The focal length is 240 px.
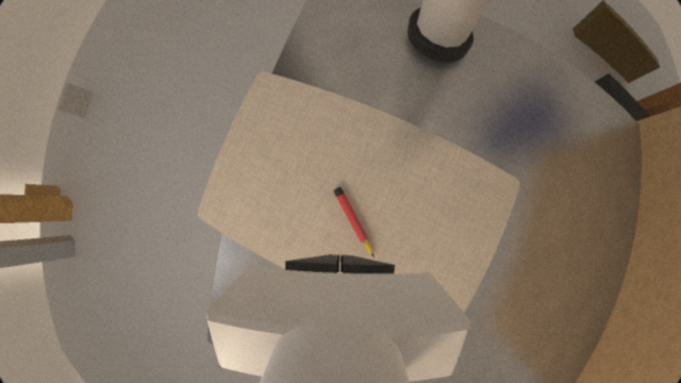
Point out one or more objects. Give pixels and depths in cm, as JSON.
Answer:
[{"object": "pen", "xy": [353, 218], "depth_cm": 25.6}]

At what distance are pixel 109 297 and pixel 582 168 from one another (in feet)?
8.880

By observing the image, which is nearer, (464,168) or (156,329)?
(464,168)

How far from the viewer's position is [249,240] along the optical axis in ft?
0.917

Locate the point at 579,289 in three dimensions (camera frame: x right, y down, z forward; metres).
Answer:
(0.379, 0.156, 0.224)

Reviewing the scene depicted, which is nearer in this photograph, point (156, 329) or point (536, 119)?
point (536, 119)

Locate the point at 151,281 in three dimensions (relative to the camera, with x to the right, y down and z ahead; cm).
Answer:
(-123.0, 58.6, 115.5)

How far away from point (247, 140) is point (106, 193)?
193.7cm

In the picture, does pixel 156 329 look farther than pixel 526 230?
Yes

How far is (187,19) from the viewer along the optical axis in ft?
3.956

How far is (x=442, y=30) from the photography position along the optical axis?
0.698ft

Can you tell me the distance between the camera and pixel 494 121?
253 mm

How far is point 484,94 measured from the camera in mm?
255

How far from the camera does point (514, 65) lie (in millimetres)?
249

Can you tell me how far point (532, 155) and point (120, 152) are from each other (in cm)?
211.3

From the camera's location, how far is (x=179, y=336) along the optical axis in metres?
1.123

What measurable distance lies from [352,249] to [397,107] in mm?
172

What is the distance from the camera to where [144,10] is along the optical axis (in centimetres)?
131.3
